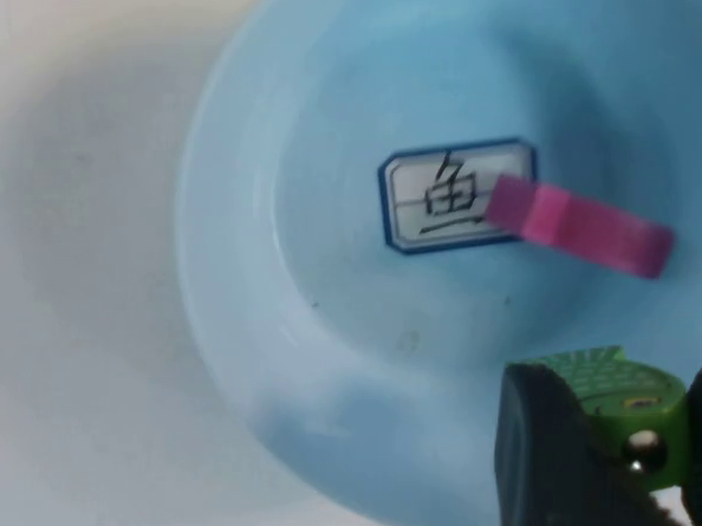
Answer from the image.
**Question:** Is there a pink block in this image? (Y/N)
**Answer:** Y

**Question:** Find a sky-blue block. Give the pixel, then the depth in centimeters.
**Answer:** not in the image

